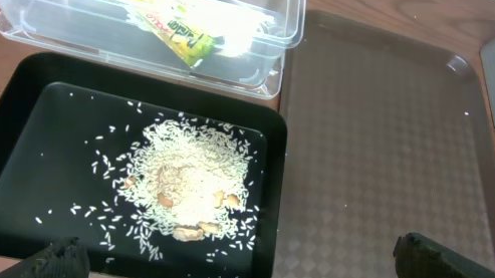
(1) On which side, left or right, of the fingers is the black tray located at (x=26, y=176)?
Solution: Left
(2) How far ahead of the fingertips is the black tray located at (x=26, y=176), measured along the gripper's pointing direction? Measure in cm.
Solution: 18.5 cm
